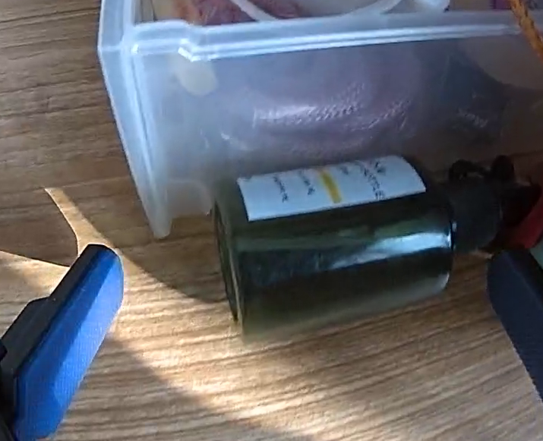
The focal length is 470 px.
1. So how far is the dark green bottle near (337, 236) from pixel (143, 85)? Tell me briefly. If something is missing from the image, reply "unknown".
roughly 5.1 cm
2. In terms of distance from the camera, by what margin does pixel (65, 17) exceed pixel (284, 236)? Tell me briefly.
by 7.5 cm
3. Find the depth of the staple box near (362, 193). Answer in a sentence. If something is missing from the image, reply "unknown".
unknown
